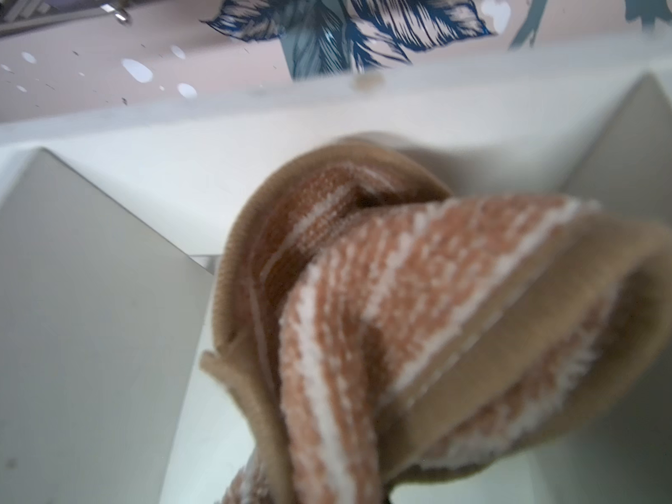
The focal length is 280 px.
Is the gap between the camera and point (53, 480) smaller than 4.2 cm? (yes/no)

No

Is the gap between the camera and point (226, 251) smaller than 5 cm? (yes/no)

No

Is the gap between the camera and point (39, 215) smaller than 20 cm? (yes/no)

Yes

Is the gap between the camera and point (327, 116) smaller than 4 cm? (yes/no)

No

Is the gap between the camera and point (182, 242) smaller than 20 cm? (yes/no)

Yes

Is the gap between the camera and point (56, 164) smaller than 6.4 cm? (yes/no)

No

